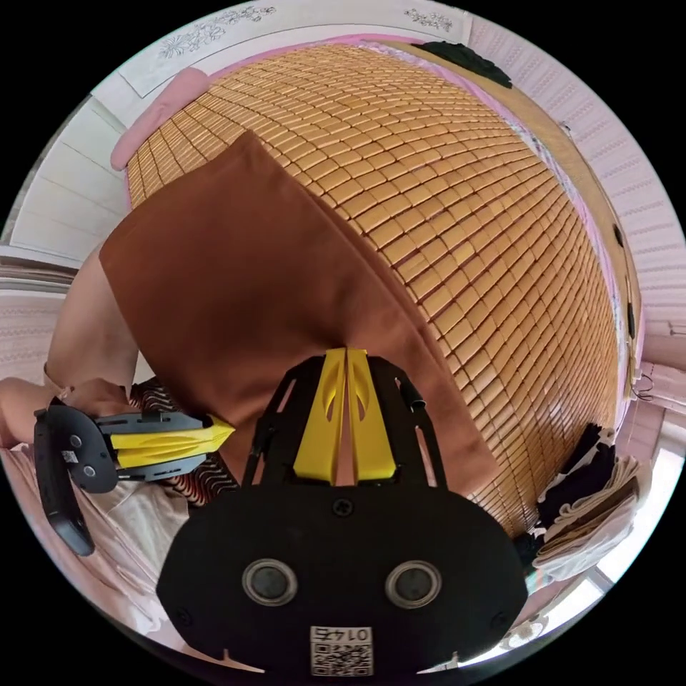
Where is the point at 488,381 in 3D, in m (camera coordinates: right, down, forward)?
(0.211, 0.045, 0.246)

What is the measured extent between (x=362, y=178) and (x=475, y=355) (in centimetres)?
29.2

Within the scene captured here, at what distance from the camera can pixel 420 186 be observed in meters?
0.220

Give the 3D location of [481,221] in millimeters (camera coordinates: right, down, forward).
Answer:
(214, -204, 230)

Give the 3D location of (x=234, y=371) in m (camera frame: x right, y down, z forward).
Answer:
(-0.128, 0.024, 0.210)

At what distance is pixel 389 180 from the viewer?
8.59 inches

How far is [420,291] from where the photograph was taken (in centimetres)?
23.2

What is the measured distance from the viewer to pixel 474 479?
0.809 feet

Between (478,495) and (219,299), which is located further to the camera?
(478,495)

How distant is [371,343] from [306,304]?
80mm

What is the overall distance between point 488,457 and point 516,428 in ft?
0.253

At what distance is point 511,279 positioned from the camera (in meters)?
0.240

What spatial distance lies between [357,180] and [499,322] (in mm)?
288

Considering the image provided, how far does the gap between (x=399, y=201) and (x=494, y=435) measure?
37.8 cm

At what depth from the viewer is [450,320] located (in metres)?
0.239

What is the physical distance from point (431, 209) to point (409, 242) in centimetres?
7.2

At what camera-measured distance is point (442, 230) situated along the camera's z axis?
0.229 metres

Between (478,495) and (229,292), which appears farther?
(478,495)

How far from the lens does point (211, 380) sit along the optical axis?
20.9cm

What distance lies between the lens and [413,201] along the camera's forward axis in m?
0.223

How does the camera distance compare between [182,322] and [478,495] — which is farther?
[478,495]
